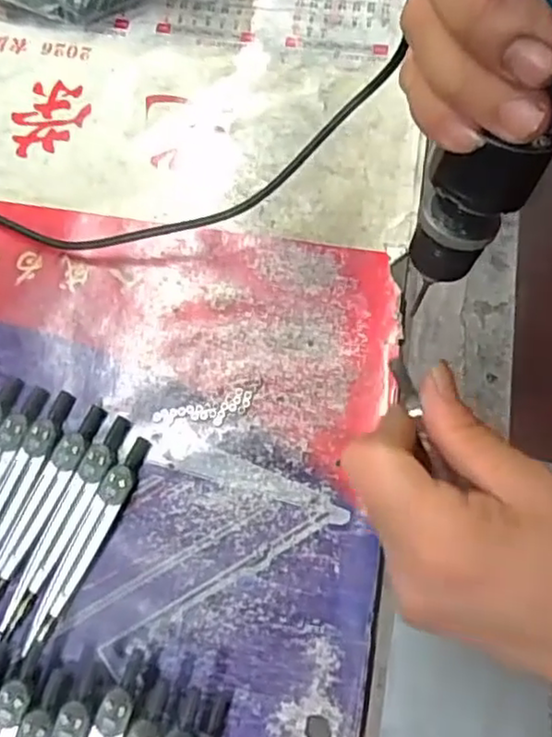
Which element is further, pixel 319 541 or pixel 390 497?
pixel 319 541

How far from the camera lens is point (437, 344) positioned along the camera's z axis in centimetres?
35.1

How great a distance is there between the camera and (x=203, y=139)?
0.379m

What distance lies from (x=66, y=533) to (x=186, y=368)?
0.097m

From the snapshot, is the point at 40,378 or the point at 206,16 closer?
the point at 40,378

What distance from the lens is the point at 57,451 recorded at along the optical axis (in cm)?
34.1

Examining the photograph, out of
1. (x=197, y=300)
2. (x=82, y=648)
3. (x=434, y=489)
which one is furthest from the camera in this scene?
(x=197, y=300)

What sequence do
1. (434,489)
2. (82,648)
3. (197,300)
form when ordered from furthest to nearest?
(197,300) → (82,648) → (434,489)

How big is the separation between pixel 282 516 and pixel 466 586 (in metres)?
0.130

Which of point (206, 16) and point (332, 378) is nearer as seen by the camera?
point (332, 378)

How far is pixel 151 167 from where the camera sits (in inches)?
14.99

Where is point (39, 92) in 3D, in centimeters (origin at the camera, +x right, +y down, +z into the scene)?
(-14.4, -16.8, 39.1)

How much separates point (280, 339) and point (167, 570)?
0.412 feet

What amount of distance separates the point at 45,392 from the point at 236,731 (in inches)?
7.24

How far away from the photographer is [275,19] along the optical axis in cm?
39.2

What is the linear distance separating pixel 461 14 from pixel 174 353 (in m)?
0.240

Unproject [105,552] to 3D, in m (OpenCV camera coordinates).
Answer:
(-0.083, 0.088, 0.338)

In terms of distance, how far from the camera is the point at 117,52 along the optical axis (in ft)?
1.298

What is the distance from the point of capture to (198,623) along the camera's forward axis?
1.077 ft

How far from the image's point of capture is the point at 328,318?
354 mm

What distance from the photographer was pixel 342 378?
13.68 inches

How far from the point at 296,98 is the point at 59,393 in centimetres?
21.5

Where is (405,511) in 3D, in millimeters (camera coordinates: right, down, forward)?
(43, 46, 226)
